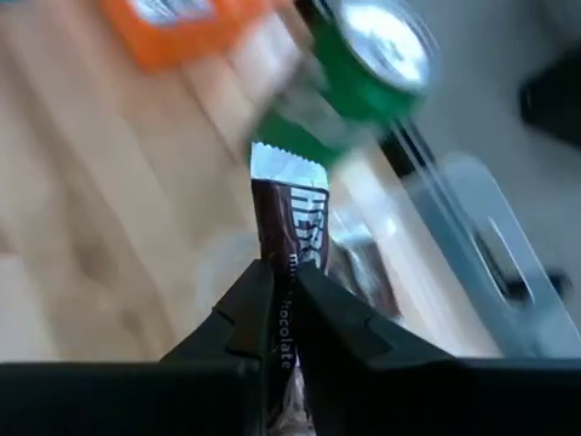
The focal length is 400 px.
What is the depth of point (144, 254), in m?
0.231
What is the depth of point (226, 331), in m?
0.068
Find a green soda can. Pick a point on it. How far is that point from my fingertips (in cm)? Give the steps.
Where the fingertips would meet: at (291, 284), depth ≈ 10.9 cm
Green soda can: at (357, 85), depth ≈ 17.6 cm
Forward = object depth − fingertip depth = 17.6 − 10.9 = 6.7 cm
Right of the fingertips ≈ 3.6 cm
Down from the fingertips ≈ -7.7 cm
Straight-line distance = √(forward² + right² + down²) = √(6.7² + 3.6² + (-7.7)²) = 10.8 cm
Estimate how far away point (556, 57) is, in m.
2.154
